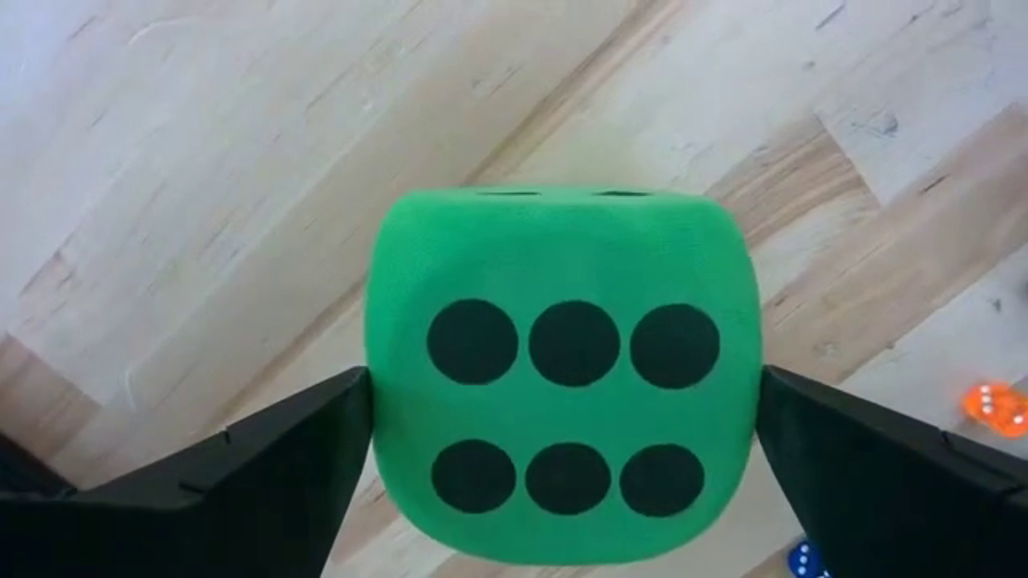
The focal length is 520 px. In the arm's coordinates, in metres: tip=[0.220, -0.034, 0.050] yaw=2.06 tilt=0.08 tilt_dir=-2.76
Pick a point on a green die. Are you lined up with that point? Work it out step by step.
Green die: at (561, 394)
Going straight down, the gripper lands at: (566, 384)
Offset right in the image ≈ -0.002 m
Offset up in the image ≈ 0.005 m
Image right, in the arm's axes = (cos(yaw), sin(yaw)) = (cos(2.06), sin(2.06)) = (-0.470, 0.883)
Image up, in the arm's axes = (-sin(yaw), cos(yaw)) = (-0.883, -0.470)
Move = offset right * image right + offset up * image up = -0.002 * (-0.470, 0.883) + 0.005 * (-0.883, -0.470) = (-0.003, -0.004) m
Target = tip + move = (0.220, -0.034) + (-0.003, -0.004) = (0.217, -0.038) m
Distance to move = sqrt((-0.003)^2 + (-0.004)^2) = 0.005 m
Lined up (within 0.02 m)? 0.005 < 0.02, so yes
